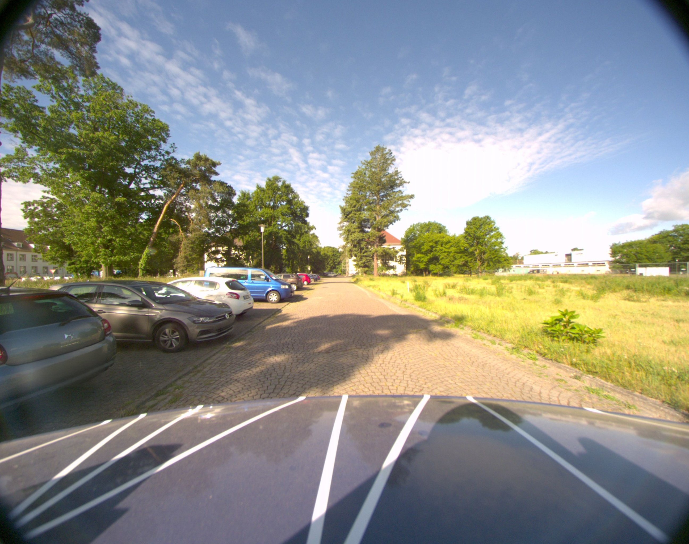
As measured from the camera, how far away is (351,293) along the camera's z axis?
1927 centimetres

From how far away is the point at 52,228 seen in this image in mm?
46081

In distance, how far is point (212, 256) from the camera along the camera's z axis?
1799 inches

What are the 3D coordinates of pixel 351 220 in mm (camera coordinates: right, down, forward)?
(1346, -12248, 54262)

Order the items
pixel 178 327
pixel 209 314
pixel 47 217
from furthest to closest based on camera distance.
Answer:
1. pixel 47 217
2. pixel 209 314
3. pixel 178 327

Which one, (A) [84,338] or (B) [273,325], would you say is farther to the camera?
(B) [273,325]

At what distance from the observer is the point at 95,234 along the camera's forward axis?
32890mm

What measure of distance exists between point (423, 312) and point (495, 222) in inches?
1649

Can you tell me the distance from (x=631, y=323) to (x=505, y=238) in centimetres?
4043

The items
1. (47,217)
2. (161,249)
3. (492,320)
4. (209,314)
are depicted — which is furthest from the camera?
(47,217)

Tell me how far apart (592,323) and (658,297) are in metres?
9.35

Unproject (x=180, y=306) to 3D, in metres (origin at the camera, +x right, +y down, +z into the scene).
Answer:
(-3.88, 0.76, 5.67)

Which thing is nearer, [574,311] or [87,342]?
[87,342]

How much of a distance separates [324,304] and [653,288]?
56.7 ft

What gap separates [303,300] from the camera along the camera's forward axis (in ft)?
50.4

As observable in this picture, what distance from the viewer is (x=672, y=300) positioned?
11.4 m

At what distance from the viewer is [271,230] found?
58340mm

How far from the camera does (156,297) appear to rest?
5526 mm

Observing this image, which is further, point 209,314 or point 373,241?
point 373,241

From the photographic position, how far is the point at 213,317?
18.2 ft

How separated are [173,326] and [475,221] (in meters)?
47.7

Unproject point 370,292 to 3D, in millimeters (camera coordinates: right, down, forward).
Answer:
(2176, 1531, 21294)

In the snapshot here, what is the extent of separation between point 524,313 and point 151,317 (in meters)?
11.4
